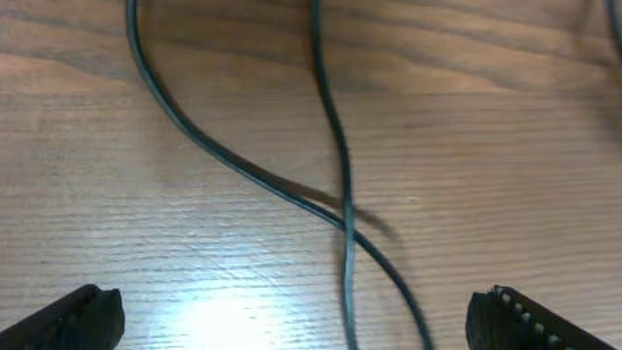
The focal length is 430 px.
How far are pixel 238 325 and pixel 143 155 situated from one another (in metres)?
0.092

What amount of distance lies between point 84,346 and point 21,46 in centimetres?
14.9

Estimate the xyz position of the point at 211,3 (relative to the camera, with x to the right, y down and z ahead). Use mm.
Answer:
(-45, -78, 191)

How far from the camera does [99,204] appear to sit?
0.188 m

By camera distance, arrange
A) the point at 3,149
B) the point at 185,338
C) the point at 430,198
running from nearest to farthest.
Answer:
the point at 3,149, the point at 185,338, the point at 430,198

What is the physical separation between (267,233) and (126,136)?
3.07 inches

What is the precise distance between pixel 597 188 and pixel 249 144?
0.194m

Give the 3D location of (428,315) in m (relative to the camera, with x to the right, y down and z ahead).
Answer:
(0.060, 0.072, 0.226)

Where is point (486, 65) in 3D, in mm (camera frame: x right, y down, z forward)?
(90, -57, 222)

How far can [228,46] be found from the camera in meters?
0.194

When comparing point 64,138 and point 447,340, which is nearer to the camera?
point 64,138

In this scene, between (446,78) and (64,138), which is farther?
(446,78)

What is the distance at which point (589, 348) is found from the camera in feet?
0.227

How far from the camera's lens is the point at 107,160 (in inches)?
7.36

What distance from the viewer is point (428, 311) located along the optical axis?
0.226 metres

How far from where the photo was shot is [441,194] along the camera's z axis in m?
0.222

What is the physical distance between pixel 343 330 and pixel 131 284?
0.341 feet

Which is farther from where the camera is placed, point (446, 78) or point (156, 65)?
point (446, 78)

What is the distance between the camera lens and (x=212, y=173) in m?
0.197

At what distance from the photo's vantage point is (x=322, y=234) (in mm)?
211

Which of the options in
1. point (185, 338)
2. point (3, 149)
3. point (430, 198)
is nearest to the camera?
point (3, 149)

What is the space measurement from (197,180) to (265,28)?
0.077 meters

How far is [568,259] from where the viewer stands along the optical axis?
0.793ft
